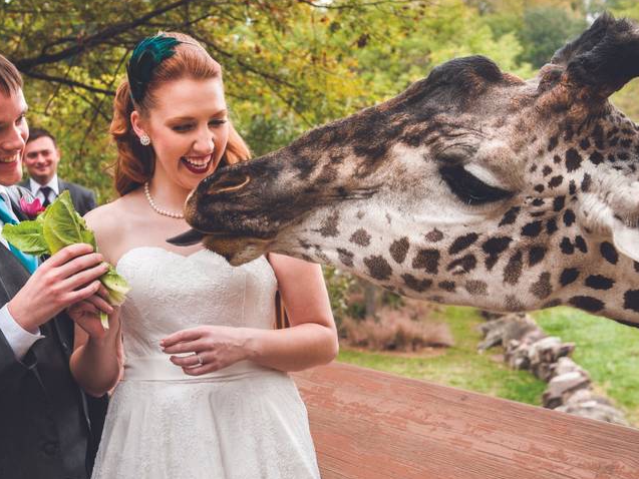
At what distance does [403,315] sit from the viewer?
45.2ft

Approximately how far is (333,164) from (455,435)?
1.23 metres

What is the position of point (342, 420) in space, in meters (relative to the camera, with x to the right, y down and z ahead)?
(0.09, 0.72, 2.73)

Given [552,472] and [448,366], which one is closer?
[552,472]

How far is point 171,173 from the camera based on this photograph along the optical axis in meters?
2.13

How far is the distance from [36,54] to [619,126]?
4698 millimetres

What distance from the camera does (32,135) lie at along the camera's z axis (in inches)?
210

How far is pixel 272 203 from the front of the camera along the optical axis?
181 cm

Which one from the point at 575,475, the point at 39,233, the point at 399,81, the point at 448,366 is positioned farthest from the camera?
the point at 399,81

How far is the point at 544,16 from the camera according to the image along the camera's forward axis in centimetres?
3234

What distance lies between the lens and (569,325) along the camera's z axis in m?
14.1

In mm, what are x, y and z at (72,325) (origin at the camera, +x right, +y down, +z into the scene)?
(-796, 277, 2153)

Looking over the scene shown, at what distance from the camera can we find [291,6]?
520cm

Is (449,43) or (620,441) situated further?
(449,43)

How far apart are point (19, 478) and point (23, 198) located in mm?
880

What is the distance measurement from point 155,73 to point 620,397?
9.11 m

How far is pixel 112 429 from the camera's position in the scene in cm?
204

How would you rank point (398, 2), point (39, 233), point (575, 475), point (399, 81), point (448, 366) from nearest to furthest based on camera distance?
point (39, 233) < point (575, 475) < point (398, 2) < point (448, 366) < point (399, 81)

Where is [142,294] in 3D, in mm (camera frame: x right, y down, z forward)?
(-539, 167, 2050)

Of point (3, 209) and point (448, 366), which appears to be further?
point (448, 366)

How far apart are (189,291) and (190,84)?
24.6 inches

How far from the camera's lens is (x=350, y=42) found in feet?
18.8

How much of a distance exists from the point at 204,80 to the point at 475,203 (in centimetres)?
90
